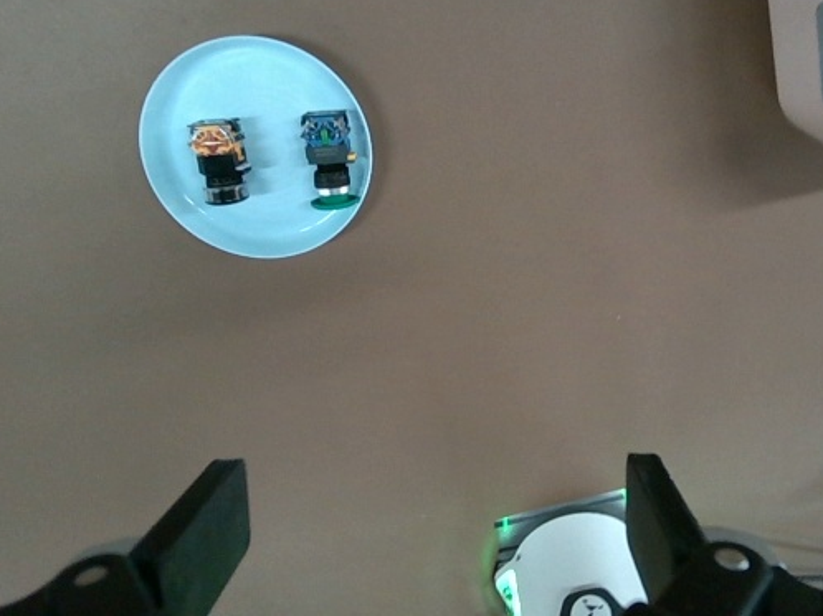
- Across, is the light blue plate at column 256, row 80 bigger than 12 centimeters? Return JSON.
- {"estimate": true}
